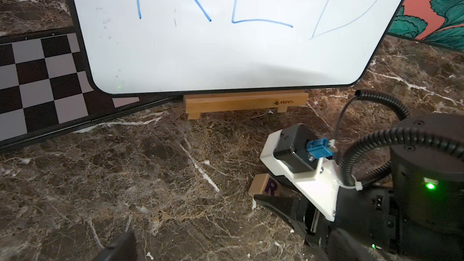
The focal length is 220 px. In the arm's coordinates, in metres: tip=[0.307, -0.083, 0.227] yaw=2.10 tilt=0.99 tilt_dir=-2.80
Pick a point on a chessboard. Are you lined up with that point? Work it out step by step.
Chessboard: pixel (10, 90)
Going straight down, the gripper lands at: (183, 243)
Gap right in the picture ≈ -0.223 m
Gap up in the picture ≈ 0.151 m
Picture right, in the arm's axes = (cos(yaw), sin(yaw)) = (cos(2.10), sin(2.10)) = (-0.505, 0.863)
Picture up, in the arm's axes = (-sin(yaw), cos(yaw)) = (-0.863, -0.505)
Move = gap right × picture right + gap up × picture up = -0.223 × (-0.505, 0.863) + 0.151 × (-0.863, -0.505) = (-0.018, -0.269) m
Target = tip + move = (0.307, -0.083) + (-0.018, -0.269) = (0.289, -0.352) m
Length of the move = √((-0.018)² + (-0.269)²) = 0.270 m
Lined up (within 0.02 m)? 0.270 ≥ 0.02, so no
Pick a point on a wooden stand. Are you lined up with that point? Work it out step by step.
Wooden stand: pixel (244, 101)
Going straight down, the gripper lands at: (183, 243)
Gap right in the picture ≈ 0.064 m
Gap up in the picture ≈ 0.164 m
Picture right, in the arm's axes = (cos(yaw), sin(yaw)) = (cos(2.10), sin(2.10)) = (-0.505, 0.863)
Picture up, in the arm's axes = (-sin(yaw), cos(yaw)) = (-0.863, -0.505)
Move = gap right × picture right + gap up × picture up = 0.064 × (-0.505, 0.863) + 0.164 × (-0.863, -0.505) = (-0.174, -0.028) m
Target = tip + move = (0.307, -0.083) + (-0.174, -0.028) = (0.133, -0.111) m
Length of the move = √((-0.174)² + (-0.028)²) = 0.176 m
Lined up (within 0.02 m)? 0.176 ≥ 0.02, so no
